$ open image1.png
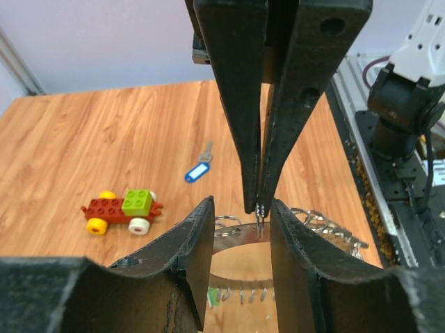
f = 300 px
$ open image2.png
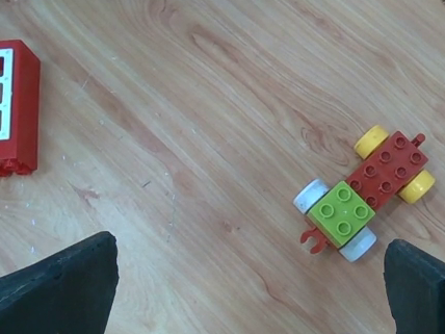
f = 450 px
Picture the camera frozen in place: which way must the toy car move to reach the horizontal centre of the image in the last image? Left
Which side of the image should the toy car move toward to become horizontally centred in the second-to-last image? Right
